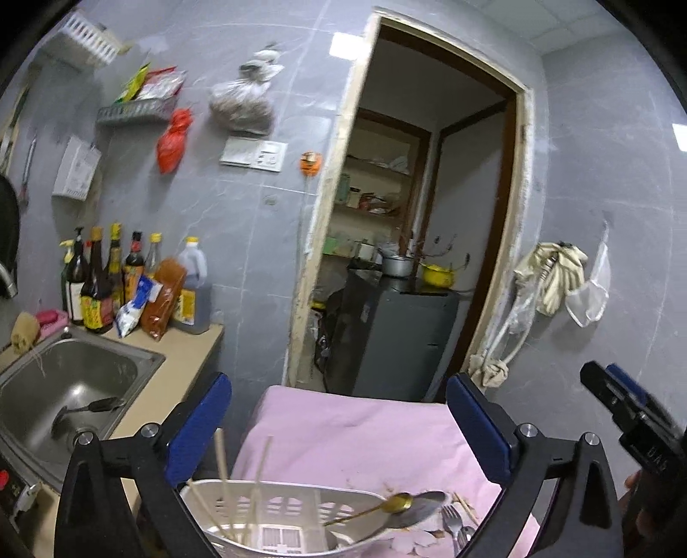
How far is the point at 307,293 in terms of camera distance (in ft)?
2.491

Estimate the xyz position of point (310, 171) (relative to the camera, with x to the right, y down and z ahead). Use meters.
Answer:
(-0.076, -0.341, 0.641)

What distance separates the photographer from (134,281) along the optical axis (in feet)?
1.894

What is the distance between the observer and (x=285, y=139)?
61.3cm

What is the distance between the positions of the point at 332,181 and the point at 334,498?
71.2cm

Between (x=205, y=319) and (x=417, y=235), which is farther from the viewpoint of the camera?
(x=417, y=235)

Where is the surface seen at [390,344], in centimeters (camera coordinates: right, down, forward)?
(24.7, 21.6, 126.1)

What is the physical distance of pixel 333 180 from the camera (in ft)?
2.253

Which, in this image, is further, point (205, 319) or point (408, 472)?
point (205, 319)

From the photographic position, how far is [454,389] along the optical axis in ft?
0.328

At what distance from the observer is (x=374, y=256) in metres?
1.975

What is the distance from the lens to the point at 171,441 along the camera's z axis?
61mm

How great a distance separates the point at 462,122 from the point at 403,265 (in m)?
1.126

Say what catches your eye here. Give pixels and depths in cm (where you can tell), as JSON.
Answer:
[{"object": "white slotted utensil basket", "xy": [274, 520], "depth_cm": 21.6}, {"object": "dark ladle", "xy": [92, 407]}, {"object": "gold-handled spoon", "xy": [399, 507], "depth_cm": 17.4}, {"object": "grey cabinet", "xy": [399, 335], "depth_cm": 125.6}, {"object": "steel sink", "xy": [107, 365]}, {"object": "pink cloth", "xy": [352, 433], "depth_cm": 43.6}]

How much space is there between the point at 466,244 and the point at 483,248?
16.0cm

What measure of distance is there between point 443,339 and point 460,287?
0.301 meters

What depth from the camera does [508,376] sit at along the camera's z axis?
87.2 cm

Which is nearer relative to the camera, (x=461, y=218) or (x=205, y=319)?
(x=205, y=319)
